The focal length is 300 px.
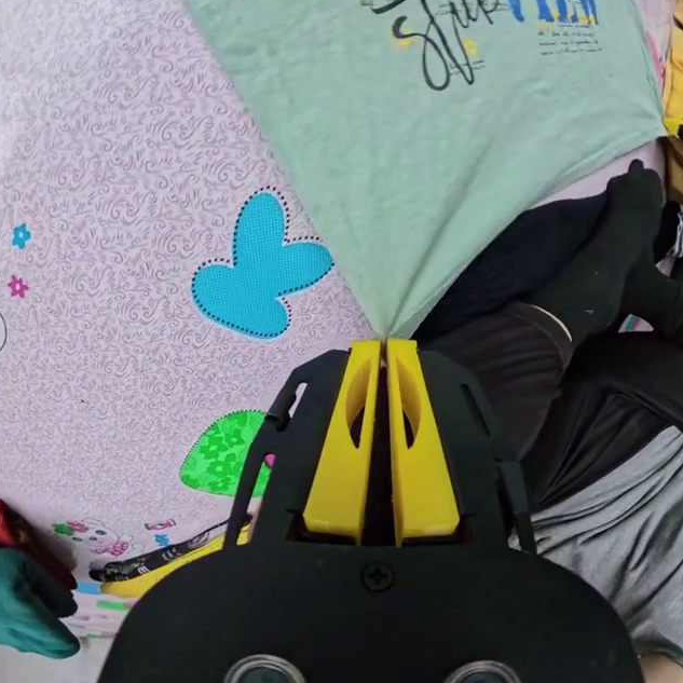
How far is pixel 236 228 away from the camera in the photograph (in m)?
0.172

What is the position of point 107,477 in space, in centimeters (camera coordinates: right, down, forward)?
(-24.1, 13.4, 23.8)

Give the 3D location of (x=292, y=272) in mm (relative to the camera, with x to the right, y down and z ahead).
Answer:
(-33, -47, 203)

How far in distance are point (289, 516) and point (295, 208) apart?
0.168 metres

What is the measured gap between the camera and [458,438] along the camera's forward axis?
0.078 meters

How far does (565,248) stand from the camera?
0.889 feet

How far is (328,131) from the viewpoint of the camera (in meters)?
0.158

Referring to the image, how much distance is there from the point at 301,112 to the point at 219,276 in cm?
11.2

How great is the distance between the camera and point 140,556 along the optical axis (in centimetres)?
33.9

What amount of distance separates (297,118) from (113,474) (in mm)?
342

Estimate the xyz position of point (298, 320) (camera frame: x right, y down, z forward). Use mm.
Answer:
(-32, -15, 226)

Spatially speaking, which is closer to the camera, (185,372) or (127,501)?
(185,372)

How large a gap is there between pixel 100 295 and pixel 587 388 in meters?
0.503

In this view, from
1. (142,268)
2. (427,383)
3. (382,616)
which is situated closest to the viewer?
(382,616)

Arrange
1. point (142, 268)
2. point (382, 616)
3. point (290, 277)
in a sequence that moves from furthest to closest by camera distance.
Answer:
point (290, 277) > point (142, 268) > point (382, 616)

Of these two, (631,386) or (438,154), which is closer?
(438,154)

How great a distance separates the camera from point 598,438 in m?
0.281

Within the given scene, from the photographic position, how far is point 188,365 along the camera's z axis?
210 mm

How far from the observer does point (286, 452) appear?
0.256 feet

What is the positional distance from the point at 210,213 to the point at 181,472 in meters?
0.248

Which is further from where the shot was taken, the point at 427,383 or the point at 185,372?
the point at 185,372

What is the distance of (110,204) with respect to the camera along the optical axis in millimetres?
133

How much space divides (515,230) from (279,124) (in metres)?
0.219
